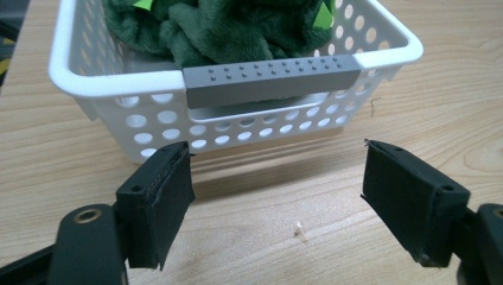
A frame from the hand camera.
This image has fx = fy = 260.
Q1. open gripper how much for the grey handle, in m? Tell me briefly.
A1. Roughly 0.016 m.

Q2. Identify whichever of the grey handle and the green plush toy lies farther from the camera. Tell me briefly.
A2. The more distant is the green plush toy.

Q3. Camera-to-white basket range, in m? Tell me briefly.
A3. The white basket sits about 0.094 m away.

